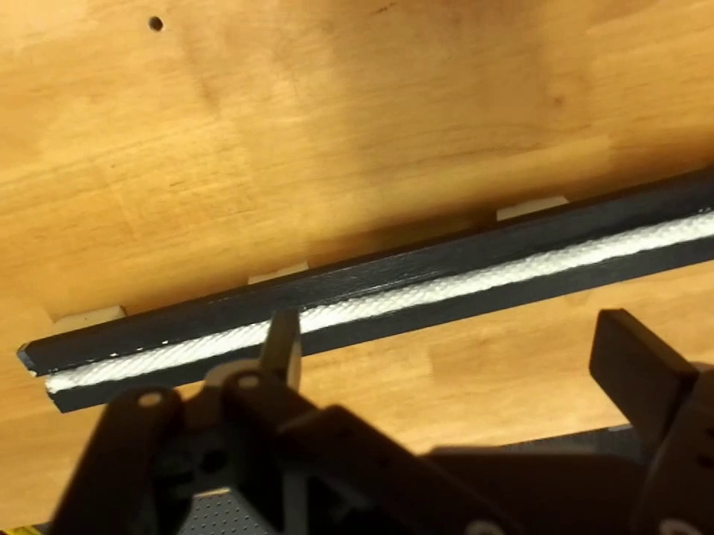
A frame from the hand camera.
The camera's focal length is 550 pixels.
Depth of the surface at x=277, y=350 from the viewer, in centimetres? 13.1 centimetres
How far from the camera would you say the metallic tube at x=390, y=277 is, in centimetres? 39.6 centimetres
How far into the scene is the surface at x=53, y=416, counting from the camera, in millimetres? 532 millimetres
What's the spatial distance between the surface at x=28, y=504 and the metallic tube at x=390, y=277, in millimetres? 504 millimetres
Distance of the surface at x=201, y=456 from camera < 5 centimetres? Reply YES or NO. NO
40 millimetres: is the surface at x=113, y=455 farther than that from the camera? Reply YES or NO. YES
